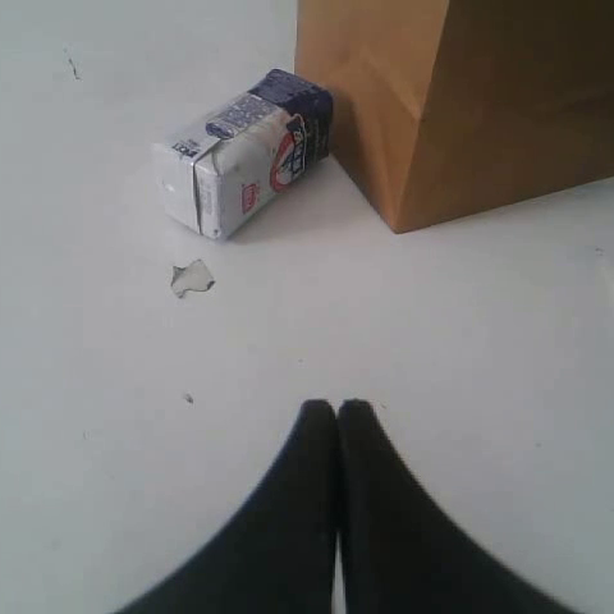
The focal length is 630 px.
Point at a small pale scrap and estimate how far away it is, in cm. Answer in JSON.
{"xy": [193, 278], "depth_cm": 30.8}
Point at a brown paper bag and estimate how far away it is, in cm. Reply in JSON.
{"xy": [477, 105], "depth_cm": 30.4}
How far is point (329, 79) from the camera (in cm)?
37.4
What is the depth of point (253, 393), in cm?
26.4
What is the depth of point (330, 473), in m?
0.090
